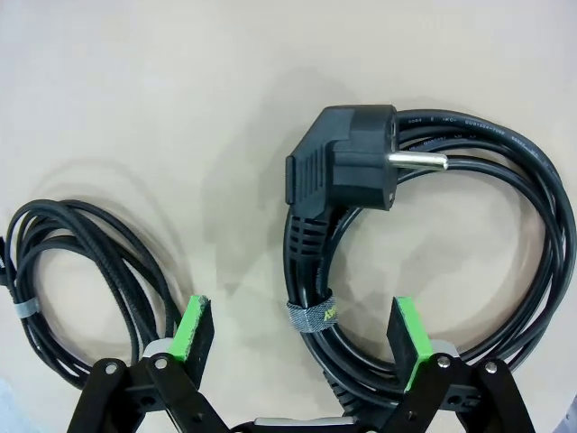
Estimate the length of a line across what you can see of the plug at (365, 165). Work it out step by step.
Real size ≈ 3.4 cm
Edge pixels: (364, 106), (367, 208)
Size in the image = √((367 − 364)² + (208 − 106)²) = 102 px
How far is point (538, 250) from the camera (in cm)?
13.6
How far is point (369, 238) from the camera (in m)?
0.143
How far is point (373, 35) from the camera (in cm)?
11.5
